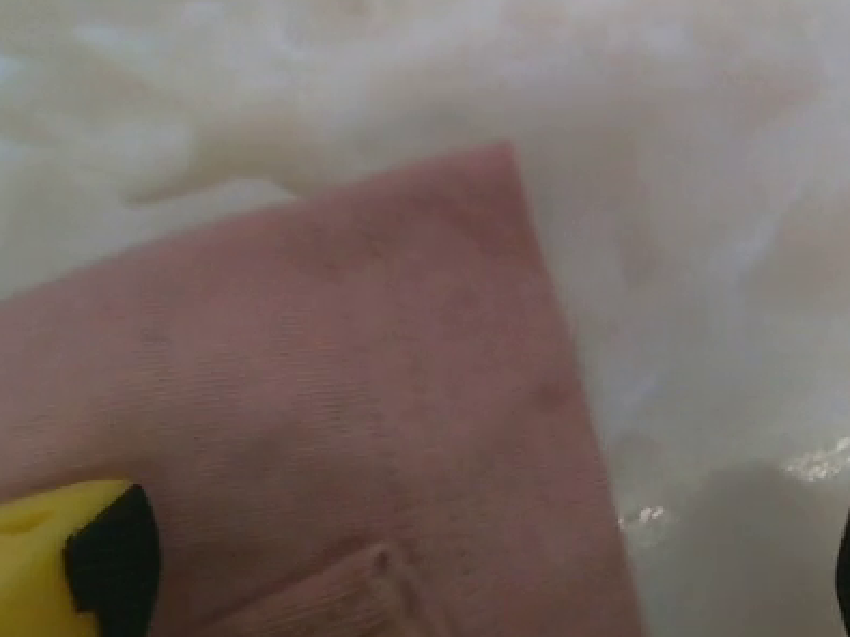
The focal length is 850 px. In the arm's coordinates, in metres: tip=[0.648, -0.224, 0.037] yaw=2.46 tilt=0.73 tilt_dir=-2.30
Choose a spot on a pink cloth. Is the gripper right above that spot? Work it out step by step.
Pink cloth: at (334, 386)
Going straight down, the gripper lands at: (492, 521)
Offset right in the image ≈ -0.020 m
Offset up in the image ≈ 0.017 m
Image right, in the arm's axes = (cos(yaw), sin(yaw)) = (cos(2.46), sin(2.46)) = (-0.777, 0.630)
Image up, in the arm's axes = (-sin(yaw), cos(yaw)) = (-0.630, -0.777)
Move = offset right × image right + offset up × image up = -0.020 × (-0.777, 0.630) + 0.017 × (-0.630, -0.777) = (0.005, -0.026) m
New position = tip + move = (0.648, -0.224) + (0.005, -0.026) = (0.653, -0.250) m
Distance to move = √(0.005² + (-0.026)²) = 0.026 m
Lined up (within 0.02 m)? 0.026 ≥ 0.02, so no
